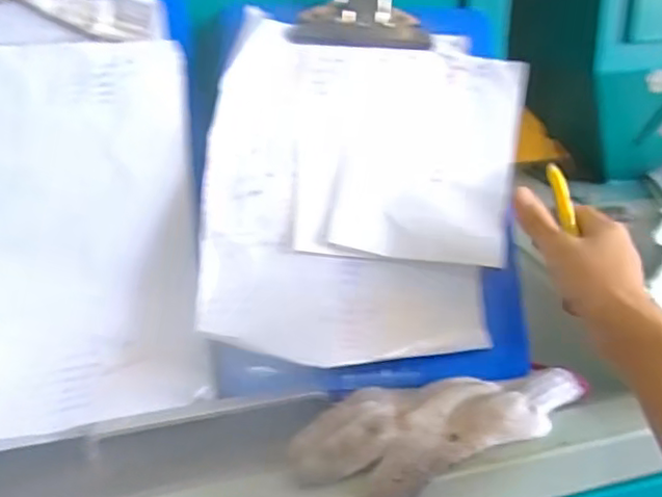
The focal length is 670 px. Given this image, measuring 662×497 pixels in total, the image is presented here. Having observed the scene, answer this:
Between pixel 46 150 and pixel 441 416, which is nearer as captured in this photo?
pixel 441 416

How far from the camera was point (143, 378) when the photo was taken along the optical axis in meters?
0.481

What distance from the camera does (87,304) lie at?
501 millimetres

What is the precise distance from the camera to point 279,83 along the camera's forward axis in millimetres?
543

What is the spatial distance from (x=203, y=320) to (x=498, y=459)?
8.60 inches

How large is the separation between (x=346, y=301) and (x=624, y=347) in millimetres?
186

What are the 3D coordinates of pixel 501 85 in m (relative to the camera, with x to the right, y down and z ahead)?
(0.142, -0.136, 0.555)

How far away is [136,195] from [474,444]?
1.001ft

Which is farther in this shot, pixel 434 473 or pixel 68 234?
pixel 68 234

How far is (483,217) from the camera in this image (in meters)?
0.503

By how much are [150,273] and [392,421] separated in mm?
219

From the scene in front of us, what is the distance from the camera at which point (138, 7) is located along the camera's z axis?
534mm

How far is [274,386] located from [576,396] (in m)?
0.212

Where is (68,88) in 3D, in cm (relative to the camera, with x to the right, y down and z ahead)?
(-19.4, -11.8, 49.9)

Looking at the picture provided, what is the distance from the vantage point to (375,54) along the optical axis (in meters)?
0.563

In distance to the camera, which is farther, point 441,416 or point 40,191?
point 40,191

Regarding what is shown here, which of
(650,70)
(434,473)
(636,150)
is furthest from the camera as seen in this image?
(636,150)

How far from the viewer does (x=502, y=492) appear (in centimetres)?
41.8

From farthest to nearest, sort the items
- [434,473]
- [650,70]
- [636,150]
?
[636,150]
[650,70]
[434,473]

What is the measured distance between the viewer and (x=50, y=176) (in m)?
0.499

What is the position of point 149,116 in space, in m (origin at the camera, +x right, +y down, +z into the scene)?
(-0.138, -0.100, 0.514)

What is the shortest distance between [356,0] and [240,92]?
12.6 cm

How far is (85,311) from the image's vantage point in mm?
500
